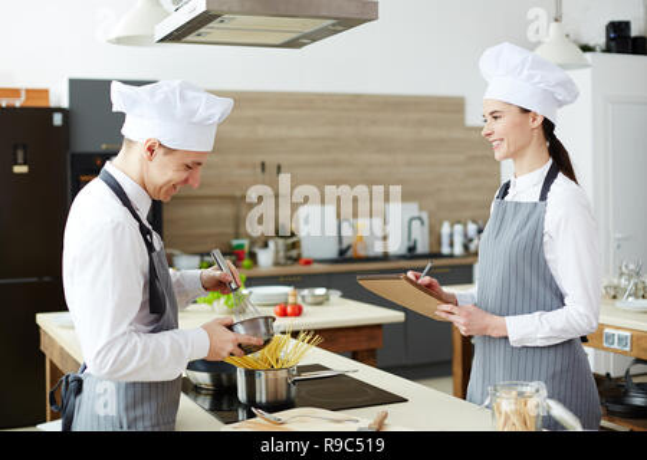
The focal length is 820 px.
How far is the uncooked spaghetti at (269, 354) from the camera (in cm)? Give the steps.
Edges: (228, 356), (315, 346)
True span ~ 25.3 cm
Span in the image = sqrt((315 - 228)**2 + (356 - 346)**2) = 88 px
Depth = focal length * true span / span in the image = 820 * 25.3 / 88 = 235.8 cm
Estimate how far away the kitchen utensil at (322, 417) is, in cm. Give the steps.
Edges: (255, 415), (360, 421)
True span ~ 26.0 cm
Span in the image = sqrt((360 - 255)**2 + (421 - 415)**2) = 105 px
Depth = focal length * true span / span in the image = 820 * 26.0 / 105 = 203.0 cm
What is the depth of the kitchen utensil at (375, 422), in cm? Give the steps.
Edges: (358, 430), (385, 410)
True span ~ 8.1 cm
Span in the image = sqrt((385 - 358)**2 + (430 - 410)**2) = 34 px
Depth = focal length * true span / span in the image = 820 * 8.1 / 34 = 195.4 cm
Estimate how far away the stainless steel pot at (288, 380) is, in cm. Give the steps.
Edges: (236, 373), (355, 372)
True span ~ 33.4 cm
Span in the image = sqrt((355 - 236)**2 + (373 - 372)**2) = 119 px
Depth = focal length * true span / span in the image = 820 * 33.4 / 119 = 230.2 cm
